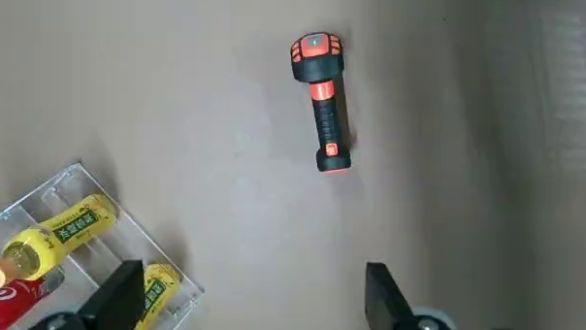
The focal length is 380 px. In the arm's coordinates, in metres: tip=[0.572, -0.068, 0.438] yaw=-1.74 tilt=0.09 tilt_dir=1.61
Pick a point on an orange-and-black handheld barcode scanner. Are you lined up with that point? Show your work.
Orange-and-black handheld barcode scanner: pixel (317, 61)
Going straight down, the gripper lands at: (300, 137)
Offset right in the image ≈ 0.026 m
Offset up in the image ≈ 0.110 m
Image right, in the arm's axes = (cos(yaw), sin(yaw)) = (cos(-1.74), sin(-1.74)) = (-0.168, -0.986)
Image up, in the arm's axes = (-sin(yaw), cos(yaw)) = (0.986, -0.168)
Move = offset right × image right + offset up × image up = 0.026 × (-0.168, -0.986) + 0.110 × (0.986, -0.168) = (0.104, -0.044) m
Target = tip + move = (0.572, -0.068) + (0.104, -0.044) = (0.676, -0.112) m
Length of the move = √(0.104² + (-0.044)²) = 0.113 m
Lined up (within 0.02 m)? 0.113 ≥ 0.02, so no
